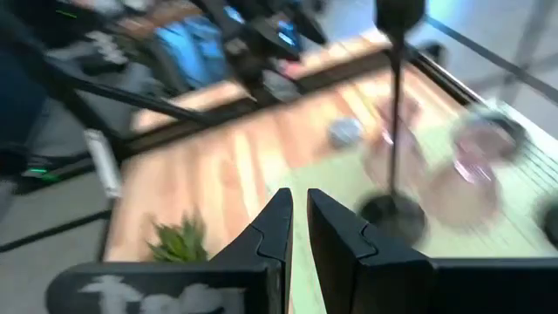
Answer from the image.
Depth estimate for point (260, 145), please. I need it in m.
The depth is 0.608 m.
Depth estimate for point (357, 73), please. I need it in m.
The depth is 0.678 m.
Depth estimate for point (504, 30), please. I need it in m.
The depth is 1.966 m.
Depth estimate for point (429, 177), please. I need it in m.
The depth is 0.310 m.
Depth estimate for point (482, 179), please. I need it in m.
The depth is 0.249 m.
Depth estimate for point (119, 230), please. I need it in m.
The depth is 0.546 m.
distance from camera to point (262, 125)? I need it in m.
0.650 m or so.
